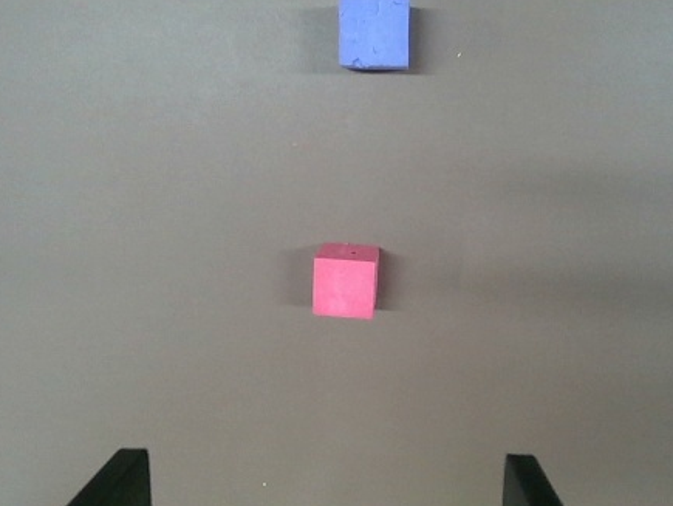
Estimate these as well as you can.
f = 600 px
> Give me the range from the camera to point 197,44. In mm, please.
604 millimetres
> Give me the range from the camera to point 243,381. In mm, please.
693 millimetres
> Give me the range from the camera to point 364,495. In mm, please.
713 millimetres
